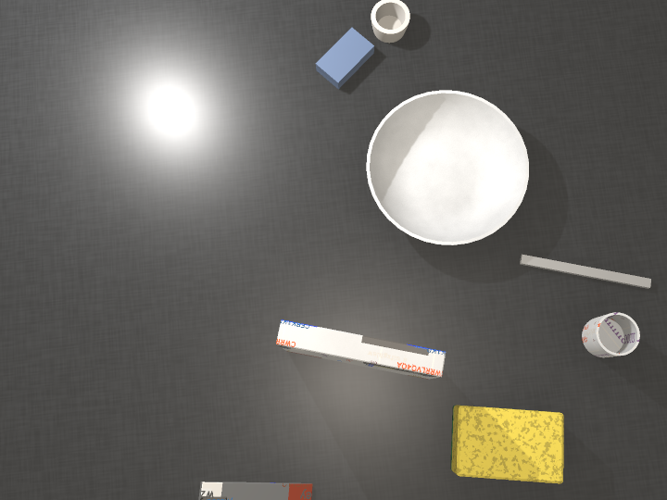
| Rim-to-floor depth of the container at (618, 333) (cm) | 3.0 |
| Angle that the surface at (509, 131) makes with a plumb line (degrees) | 31 |
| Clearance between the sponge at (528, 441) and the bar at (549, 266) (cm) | 12.8 |
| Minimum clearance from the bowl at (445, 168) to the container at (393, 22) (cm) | 7.2 |
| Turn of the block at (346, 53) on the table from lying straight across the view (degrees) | 47 |
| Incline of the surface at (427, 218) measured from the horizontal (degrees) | 27 |
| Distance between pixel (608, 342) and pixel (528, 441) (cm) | 12.2 |
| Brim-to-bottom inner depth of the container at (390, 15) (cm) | 2.0 |
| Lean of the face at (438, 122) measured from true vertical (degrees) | 56 |
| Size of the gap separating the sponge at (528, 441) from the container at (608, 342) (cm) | 6.6 |
